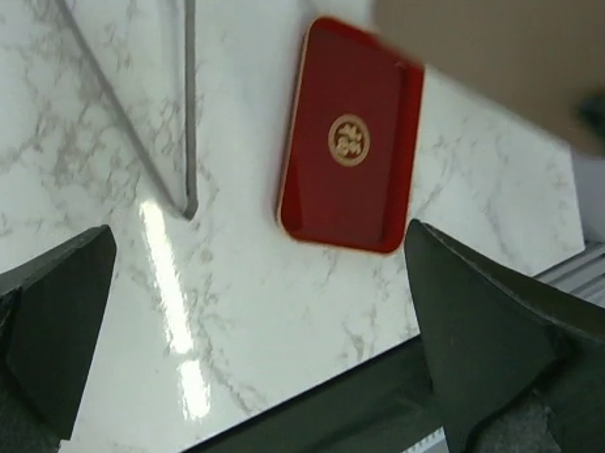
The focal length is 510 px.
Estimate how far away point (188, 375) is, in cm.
47.3
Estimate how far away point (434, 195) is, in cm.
62.7
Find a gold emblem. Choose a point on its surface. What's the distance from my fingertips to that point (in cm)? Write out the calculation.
Where the fingertips would meet: pixel (256, 236), depth ≈ 14.9 cm
Gold emblem: pixel (349, 139), depth ≈ 56.5 cm
Ahead = object depth − fingertip depth = 56.5 − 14.9 = 41.6 cm
Right of the fingertips ≈ 9.8 cm
Down from the fingertips ≈ -5.6 cm
Distance = √(ahead² + right² + down²) = √(41.6² + 9.8² + (-5.6)²) = 43.1 cm
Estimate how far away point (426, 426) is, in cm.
60.4
